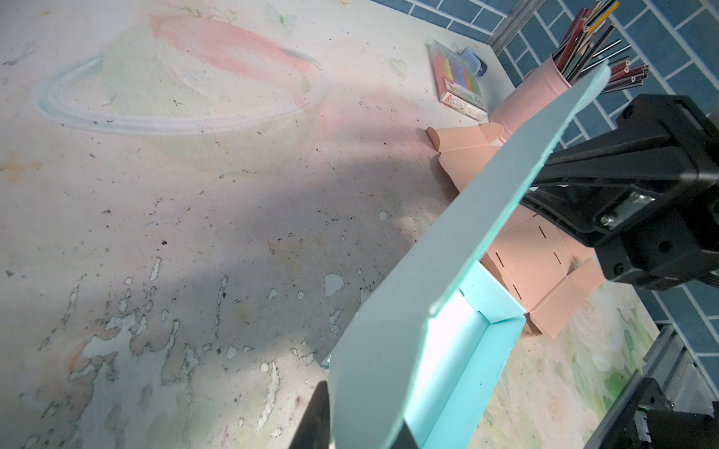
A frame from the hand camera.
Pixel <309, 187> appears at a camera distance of 26.2 centimetres.
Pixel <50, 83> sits 19.8 centimetres from the camera.
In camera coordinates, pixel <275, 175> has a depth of 25.1 centimetres.
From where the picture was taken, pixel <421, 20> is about 53.2 centimetres away.
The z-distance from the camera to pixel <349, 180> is 28.9 centimetres.
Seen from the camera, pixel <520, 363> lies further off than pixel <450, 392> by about 6.5 centimetres.
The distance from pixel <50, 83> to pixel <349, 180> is 25.5 centimetres.
